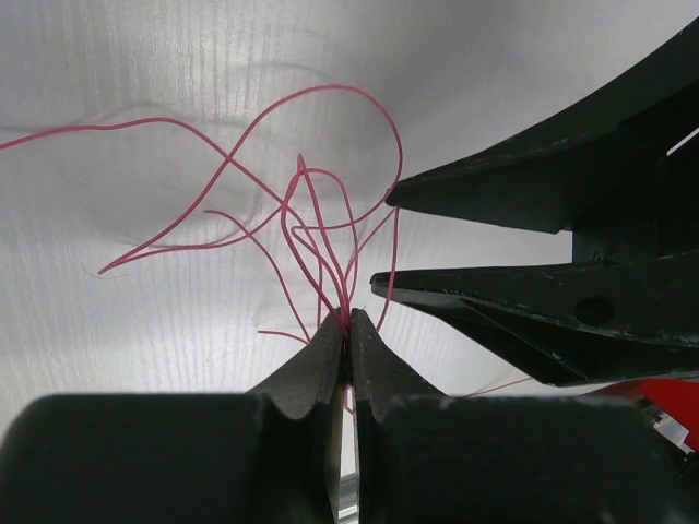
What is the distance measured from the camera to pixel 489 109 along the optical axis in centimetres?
20.2

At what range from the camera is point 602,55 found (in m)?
0.21

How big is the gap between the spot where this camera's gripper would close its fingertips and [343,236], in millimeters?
64

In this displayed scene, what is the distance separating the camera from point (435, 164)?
0.20 m

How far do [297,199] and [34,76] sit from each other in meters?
0.10

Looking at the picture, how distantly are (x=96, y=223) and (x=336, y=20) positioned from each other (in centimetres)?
11.5

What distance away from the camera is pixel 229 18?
14.0cm

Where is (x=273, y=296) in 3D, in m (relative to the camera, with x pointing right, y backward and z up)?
(-0.031, -0.202, -0.010)

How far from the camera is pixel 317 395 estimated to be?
0.244 feet

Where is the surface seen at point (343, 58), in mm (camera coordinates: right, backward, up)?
(2, -162, 85)

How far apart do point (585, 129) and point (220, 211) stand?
0.13 metres

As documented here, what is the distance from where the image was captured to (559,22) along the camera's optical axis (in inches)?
7.60

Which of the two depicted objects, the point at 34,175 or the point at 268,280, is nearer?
the point at 34,175

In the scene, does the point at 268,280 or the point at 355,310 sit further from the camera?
the point at 268,280

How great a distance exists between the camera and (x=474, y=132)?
0.671 feet

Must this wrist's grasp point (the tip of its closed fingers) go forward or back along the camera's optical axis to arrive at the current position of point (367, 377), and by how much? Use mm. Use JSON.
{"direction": "back", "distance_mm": 65}

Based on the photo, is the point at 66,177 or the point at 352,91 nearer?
the point at 66,177

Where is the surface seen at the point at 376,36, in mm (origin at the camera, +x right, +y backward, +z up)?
(15, -162, 94)

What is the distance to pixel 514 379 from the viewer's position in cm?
33.9

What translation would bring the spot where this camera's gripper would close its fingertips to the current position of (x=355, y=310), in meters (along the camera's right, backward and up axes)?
(0.007, 0.011, 0.006)

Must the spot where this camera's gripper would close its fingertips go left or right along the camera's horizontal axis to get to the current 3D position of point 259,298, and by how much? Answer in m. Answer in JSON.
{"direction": "left", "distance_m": 0.035}

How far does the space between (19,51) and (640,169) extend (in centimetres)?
18.9

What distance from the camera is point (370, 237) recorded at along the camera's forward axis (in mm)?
209

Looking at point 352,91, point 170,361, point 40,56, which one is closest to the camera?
point 40,56

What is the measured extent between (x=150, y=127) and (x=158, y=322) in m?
0.08

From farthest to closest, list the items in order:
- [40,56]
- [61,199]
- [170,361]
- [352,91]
[170,361], [352,91], [61,199], [40,56]

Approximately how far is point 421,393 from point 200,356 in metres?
0.15
